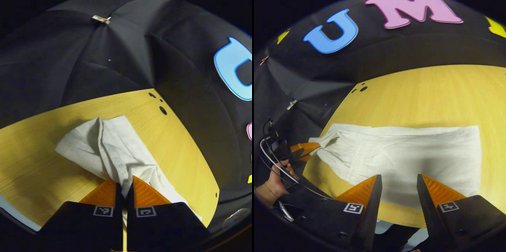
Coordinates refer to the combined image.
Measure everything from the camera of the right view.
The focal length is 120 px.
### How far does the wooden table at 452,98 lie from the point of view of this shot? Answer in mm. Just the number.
306

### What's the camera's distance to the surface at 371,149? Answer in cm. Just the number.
32.1

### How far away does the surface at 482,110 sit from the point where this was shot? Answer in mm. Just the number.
219

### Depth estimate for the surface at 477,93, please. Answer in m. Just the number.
0.263

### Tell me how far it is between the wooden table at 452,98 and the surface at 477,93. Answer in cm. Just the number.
10.4

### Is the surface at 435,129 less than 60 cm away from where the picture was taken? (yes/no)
yes

